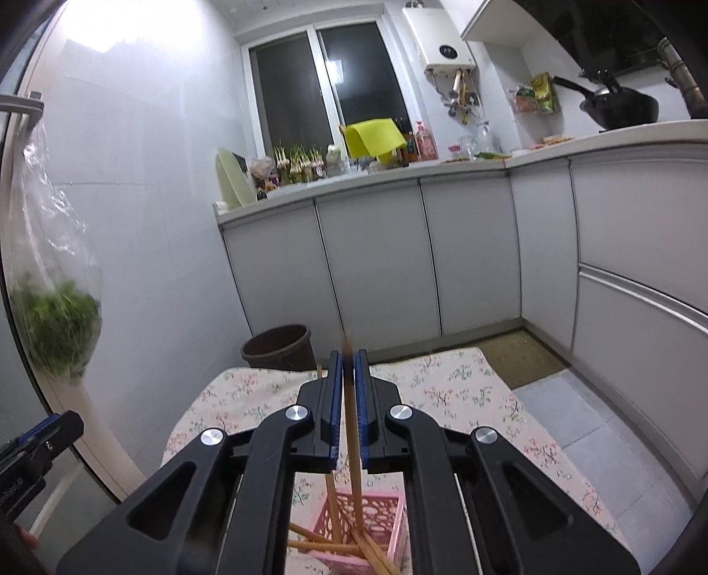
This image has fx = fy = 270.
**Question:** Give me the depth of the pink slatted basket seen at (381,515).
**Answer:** 0.20m.

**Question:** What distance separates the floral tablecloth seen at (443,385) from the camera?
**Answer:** That's 0.46m.

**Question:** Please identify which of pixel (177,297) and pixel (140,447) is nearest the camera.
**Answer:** pixel (140,447)

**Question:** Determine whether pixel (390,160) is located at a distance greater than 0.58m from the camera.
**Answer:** Yes

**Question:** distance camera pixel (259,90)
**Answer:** The depth is 1.41m.

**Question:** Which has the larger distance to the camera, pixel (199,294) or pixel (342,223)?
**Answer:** Pixel (342,223).

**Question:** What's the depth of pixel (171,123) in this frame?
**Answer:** It's 0.66m away.

